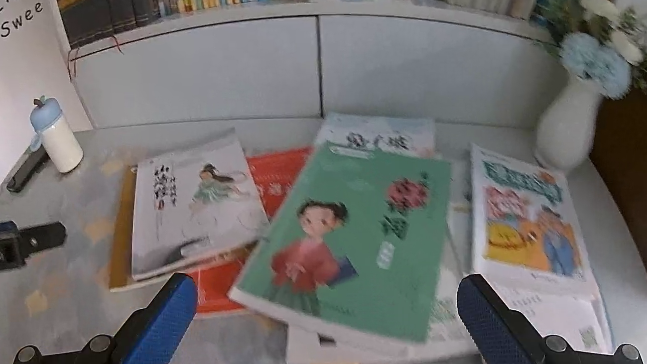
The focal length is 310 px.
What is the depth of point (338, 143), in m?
0.41
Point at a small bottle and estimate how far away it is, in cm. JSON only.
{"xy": [60, 147], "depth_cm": 40.6}
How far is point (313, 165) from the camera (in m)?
0.38
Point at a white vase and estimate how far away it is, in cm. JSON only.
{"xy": [565, 129], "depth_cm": 35.1}
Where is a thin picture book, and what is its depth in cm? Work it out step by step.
Pixel: (345, 265)
Edge pixels: (271, 227), (440, 261)
Size in the image = sqrt((440 - 271)^2 + (261 - 227)^2) = 172 px
True size ≈ 17.1 cm
Depth = focal length * true size / size in the image = 310 * 17.1 / 172 = 30.8 cm
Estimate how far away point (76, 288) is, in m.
0.27
